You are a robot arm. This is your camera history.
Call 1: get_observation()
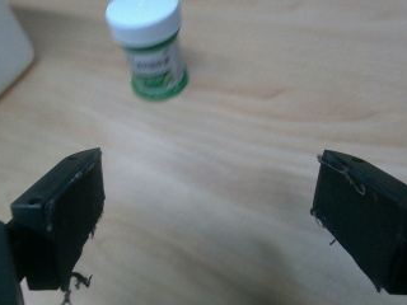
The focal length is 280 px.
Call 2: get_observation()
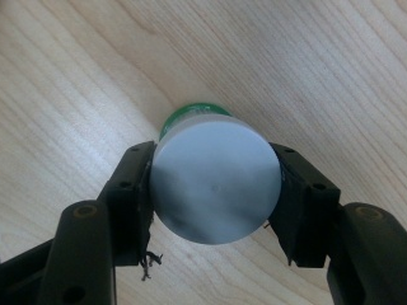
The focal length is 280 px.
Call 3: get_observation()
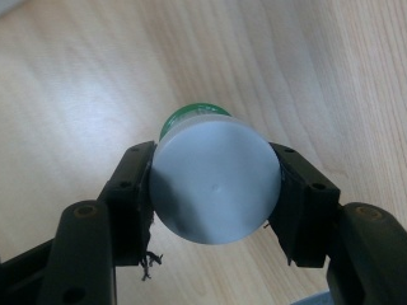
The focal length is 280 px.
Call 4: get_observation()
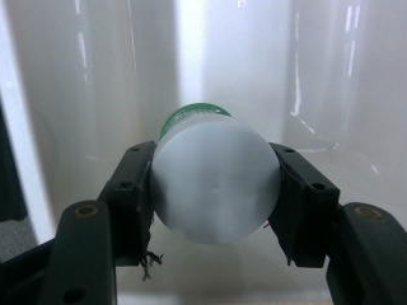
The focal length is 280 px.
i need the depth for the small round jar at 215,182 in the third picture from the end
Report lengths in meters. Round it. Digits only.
0.08
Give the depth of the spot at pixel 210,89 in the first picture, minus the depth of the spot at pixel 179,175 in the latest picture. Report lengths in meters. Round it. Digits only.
0.10
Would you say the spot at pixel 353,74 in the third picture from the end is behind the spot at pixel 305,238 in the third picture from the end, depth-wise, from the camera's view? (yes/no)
Yes
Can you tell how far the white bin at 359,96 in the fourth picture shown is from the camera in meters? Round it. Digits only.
0.21
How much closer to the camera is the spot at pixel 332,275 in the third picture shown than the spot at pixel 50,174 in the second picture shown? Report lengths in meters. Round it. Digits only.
0.06
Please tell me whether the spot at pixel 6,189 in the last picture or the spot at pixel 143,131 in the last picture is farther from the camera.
spot at pixel 6,189 in the last picture
